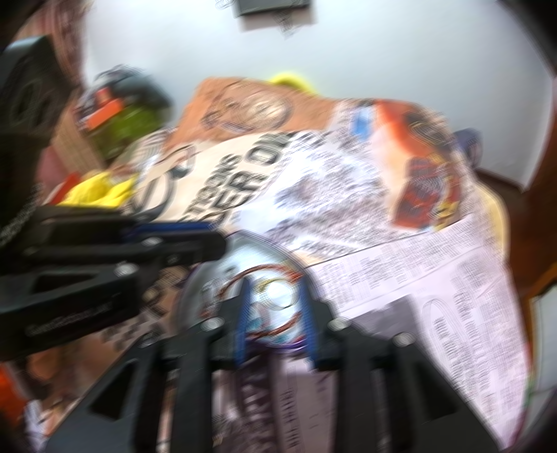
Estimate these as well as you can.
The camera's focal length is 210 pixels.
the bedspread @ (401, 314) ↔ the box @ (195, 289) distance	0.15m.
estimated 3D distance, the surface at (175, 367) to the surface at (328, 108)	0.63m.
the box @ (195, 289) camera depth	0.14m.
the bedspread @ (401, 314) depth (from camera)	0.13m.
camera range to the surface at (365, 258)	0.17m.
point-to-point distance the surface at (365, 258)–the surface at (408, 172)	0.21m.
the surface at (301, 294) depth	0.11m.
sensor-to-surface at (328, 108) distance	0.52m.
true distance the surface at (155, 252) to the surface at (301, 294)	0.07m.
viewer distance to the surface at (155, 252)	0.08m.
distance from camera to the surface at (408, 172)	0.28m.
